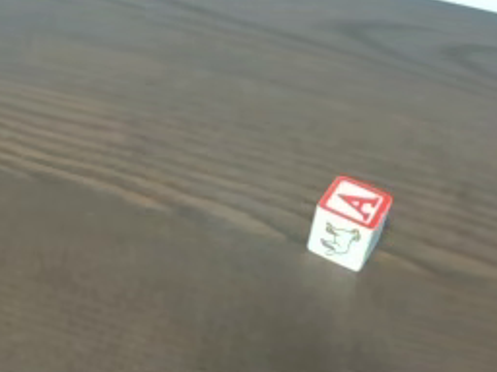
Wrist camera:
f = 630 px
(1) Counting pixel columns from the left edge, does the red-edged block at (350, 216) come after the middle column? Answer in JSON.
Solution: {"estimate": "yes"}
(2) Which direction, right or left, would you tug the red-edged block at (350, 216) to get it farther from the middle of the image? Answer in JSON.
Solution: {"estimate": "right"}
